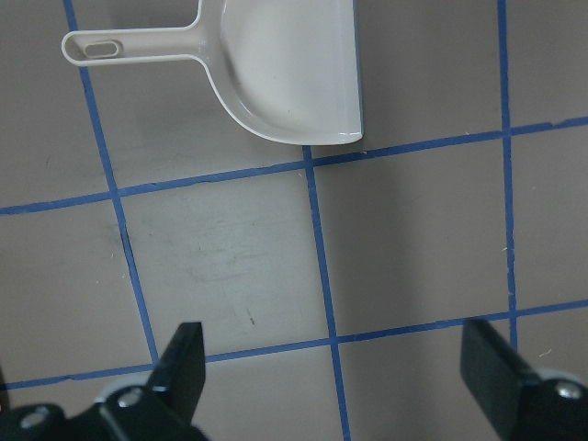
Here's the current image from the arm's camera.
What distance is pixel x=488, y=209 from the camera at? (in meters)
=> 0.532 m
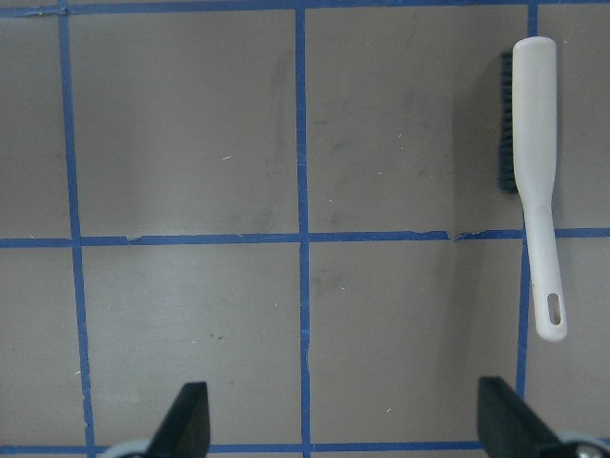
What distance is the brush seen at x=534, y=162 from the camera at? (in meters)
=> 0.407 m
